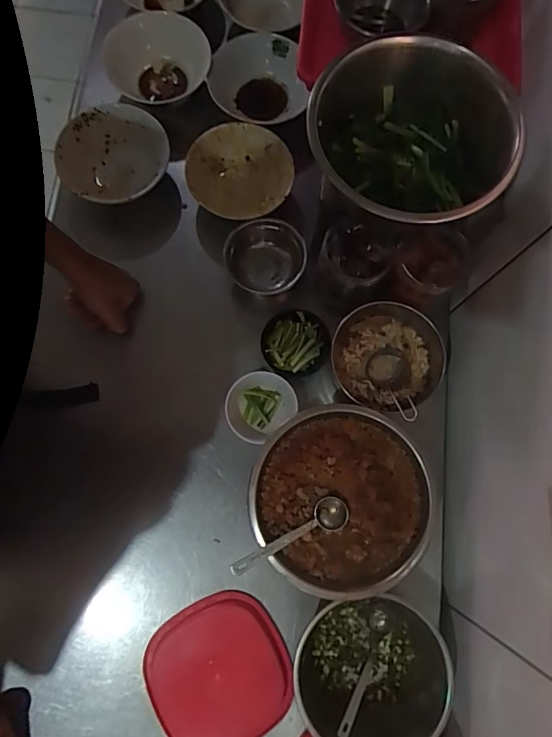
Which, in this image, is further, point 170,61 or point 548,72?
point 170,61

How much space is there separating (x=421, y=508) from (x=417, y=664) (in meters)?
0.20

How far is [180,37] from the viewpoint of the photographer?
2.434 ft

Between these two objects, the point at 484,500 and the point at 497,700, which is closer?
the point at 497,700

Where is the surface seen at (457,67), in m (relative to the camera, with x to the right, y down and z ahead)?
(0.191, -0.317, 0.497)

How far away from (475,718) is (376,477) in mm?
269

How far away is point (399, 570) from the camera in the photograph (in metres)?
0.54

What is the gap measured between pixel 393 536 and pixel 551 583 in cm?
18.9

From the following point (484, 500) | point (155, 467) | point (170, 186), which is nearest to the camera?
point (484, 500)

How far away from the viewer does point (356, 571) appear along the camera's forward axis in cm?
54.7

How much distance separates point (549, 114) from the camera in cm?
60.6

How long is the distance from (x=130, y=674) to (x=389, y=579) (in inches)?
13.53

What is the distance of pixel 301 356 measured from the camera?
2.112 ft

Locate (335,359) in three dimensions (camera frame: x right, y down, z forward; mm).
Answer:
(81, -12, 640)

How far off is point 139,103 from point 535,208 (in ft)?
1.84

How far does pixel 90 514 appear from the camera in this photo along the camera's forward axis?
0.95m

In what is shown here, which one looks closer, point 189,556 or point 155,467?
point 189,556

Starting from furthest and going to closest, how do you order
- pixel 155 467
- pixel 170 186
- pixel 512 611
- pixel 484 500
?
1. pixel 155 467
2. pixel 170 186
3. pixel 484 500
4. pixel 512 611

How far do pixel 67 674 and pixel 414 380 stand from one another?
57.4cm

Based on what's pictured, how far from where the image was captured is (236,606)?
1.956 ft

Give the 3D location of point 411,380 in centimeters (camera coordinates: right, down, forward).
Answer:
(18.2, 1.6, 63.0)

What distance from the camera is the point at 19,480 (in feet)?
3.03

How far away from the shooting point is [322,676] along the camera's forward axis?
0.58m
